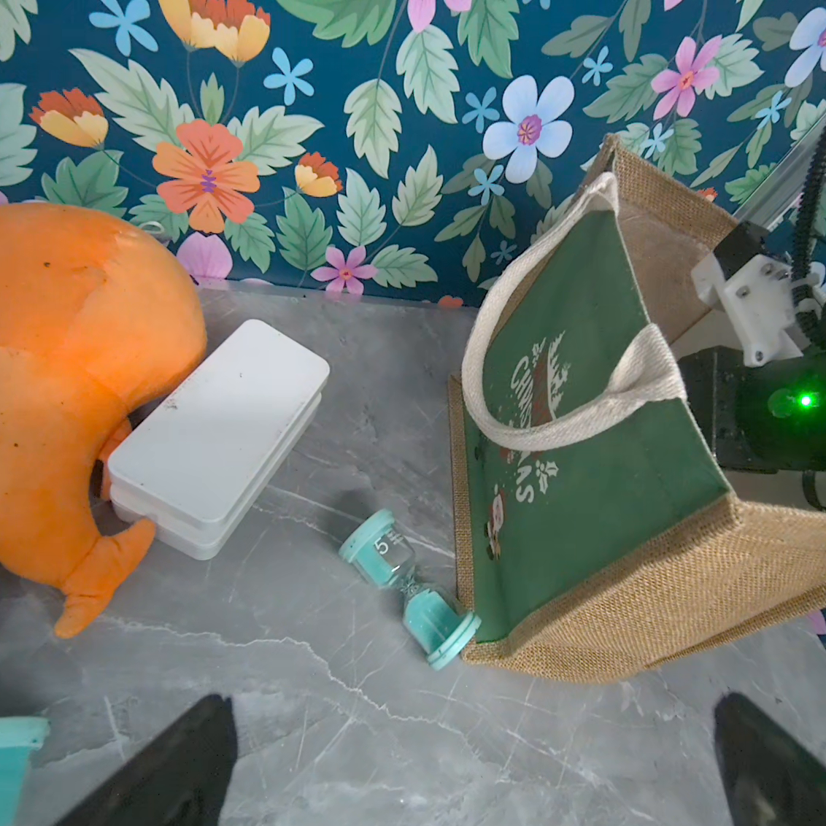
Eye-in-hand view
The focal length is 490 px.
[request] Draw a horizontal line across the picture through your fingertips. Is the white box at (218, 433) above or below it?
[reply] Above
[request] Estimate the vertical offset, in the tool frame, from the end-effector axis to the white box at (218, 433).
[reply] Down 1.6 inches
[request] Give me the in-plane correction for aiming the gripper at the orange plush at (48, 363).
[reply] Left 8.8 inches, up 0.3 inches
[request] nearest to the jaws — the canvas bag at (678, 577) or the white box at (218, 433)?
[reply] The canvas bag
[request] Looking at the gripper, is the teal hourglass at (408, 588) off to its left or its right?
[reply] Left
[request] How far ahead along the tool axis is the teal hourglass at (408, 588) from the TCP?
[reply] 7.6 inches
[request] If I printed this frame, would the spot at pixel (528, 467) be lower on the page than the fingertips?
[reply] No
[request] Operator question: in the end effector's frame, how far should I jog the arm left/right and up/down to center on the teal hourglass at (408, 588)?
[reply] Left 2.0 inches, down 5.8 inches
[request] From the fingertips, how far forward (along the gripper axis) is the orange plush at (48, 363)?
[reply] 7.1 inches
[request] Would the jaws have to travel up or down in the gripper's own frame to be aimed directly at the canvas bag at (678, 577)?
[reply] Down
